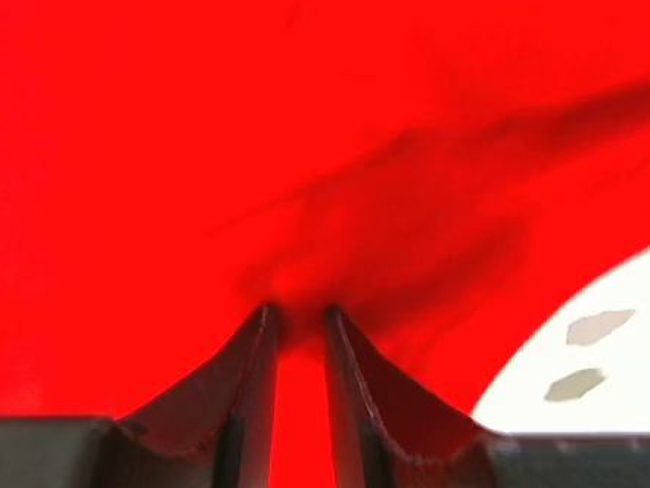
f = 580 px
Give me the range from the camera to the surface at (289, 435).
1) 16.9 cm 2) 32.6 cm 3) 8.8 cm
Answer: 1
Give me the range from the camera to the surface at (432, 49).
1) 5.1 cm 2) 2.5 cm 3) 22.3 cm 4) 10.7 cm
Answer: 4
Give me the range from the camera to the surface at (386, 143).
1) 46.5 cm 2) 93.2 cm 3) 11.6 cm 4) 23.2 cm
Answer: 3
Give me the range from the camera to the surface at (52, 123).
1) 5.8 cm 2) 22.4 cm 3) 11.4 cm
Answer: 3
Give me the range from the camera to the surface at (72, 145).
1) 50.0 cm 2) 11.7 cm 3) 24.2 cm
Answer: 2
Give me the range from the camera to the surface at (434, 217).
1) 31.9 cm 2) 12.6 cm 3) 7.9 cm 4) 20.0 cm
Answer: 2
